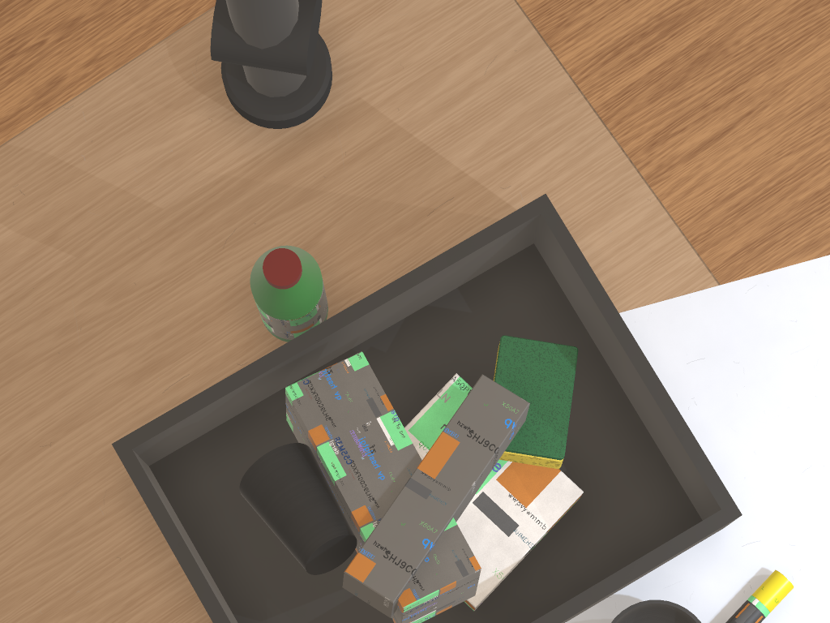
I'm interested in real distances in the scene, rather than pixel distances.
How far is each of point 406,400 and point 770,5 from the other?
1.029m

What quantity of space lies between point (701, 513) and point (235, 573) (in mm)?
390

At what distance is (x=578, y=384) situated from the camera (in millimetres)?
2014

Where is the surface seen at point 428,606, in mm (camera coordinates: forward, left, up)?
(1863, -10, -230)

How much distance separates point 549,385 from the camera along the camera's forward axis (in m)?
1.944

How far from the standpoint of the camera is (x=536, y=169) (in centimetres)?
205.0

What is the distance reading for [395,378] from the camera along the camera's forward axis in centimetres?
201.5

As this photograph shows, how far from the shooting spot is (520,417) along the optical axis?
1.892m

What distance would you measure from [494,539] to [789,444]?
27.1cm

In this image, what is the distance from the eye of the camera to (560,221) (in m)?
1.919

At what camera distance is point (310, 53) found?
190.3cm

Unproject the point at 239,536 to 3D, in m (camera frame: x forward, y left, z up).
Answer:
(1.992, 0.146, -0.187)

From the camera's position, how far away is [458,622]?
1979 millimetres

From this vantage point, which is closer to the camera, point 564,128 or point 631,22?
point 564,128

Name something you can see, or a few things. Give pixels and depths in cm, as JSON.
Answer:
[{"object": "bottle", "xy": [288, 291], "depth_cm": 187.0}]

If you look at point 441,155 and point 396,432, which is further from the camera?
point 441,155

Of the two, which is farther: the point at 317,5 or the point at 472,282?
the point at 472,282

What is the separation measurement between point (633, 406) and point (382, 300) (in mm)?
249
